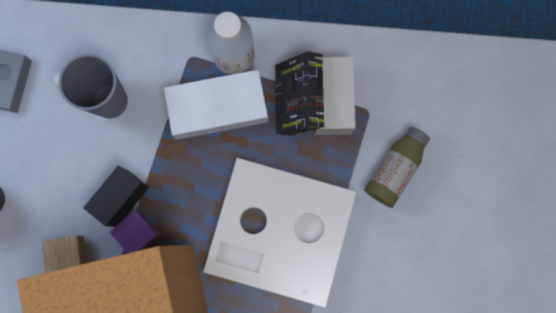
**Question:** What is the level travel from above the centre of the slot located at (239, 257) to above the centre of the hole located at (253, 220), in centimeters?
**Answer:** 4.8

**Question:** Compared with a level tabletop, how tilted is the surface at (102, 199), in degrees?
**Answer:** 0

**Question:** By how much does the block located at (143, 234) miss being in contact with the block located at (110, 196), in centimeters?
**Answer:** 0.5

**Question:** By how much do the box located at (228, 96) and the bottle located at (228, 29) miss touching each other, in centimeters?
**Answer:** 0.5

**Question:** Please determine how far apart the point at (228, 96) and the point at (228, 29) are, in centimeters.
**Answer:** 11.0

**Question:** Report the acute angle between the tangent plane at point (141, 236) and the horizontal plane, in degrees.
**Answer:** 0

